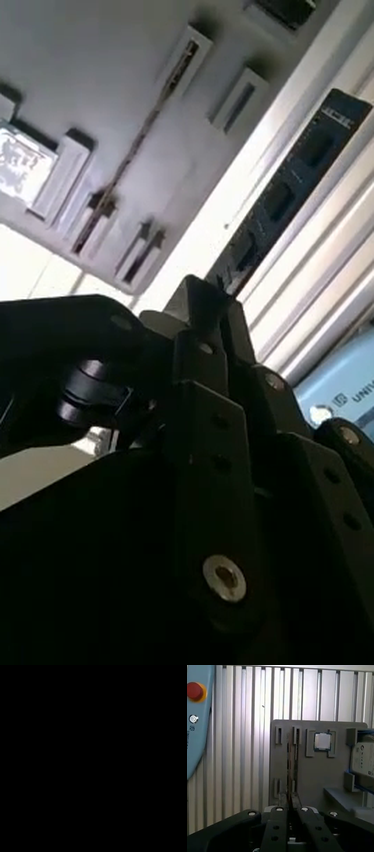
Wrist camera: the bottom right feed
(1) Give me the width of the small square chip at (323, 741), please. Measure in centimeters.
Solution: roughly 3.2 centimeters
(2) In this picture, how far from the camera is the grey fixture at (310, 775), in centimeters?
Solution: roughly 36.1 centimeters
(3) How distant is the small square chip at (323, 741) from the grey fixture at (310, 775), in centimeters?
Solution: roughly 7.7 centimeters
